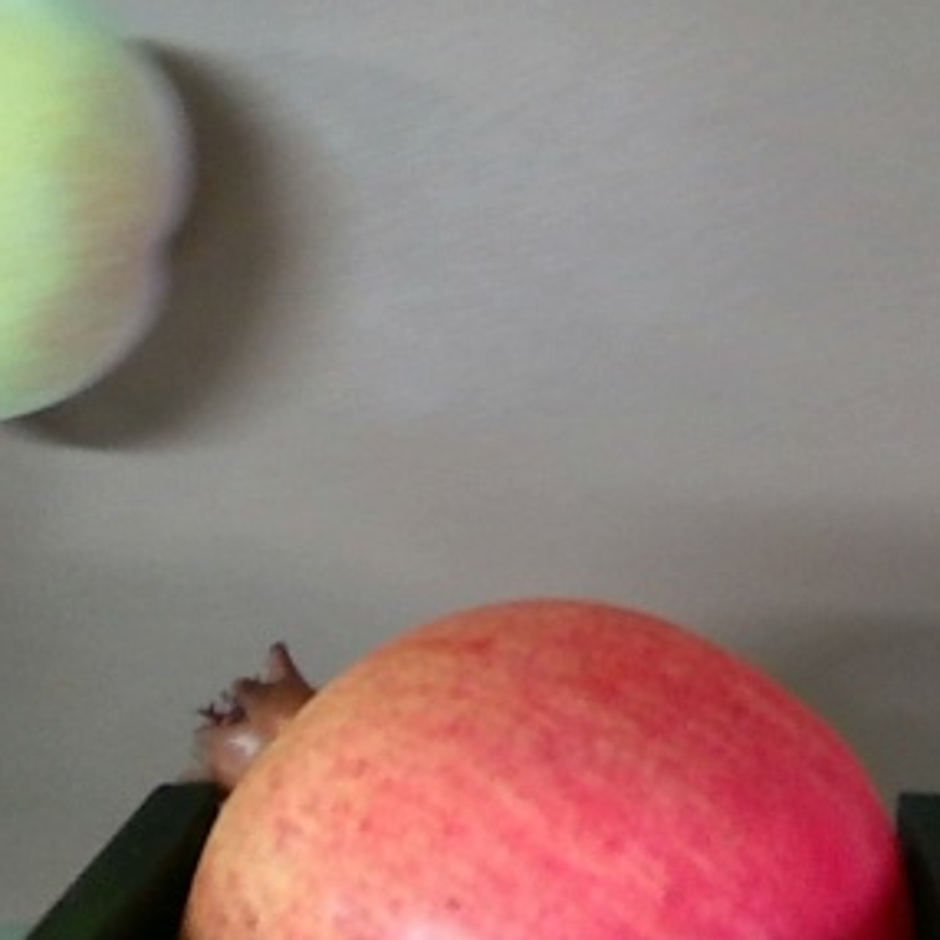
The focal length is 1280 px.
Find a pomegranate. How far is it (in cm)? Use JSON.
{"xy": [553, 885], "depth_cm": 11.2}
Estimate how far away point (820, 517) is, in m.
0.247
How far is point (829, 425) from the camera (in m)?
0.247
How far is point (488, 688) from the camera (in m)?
0.127
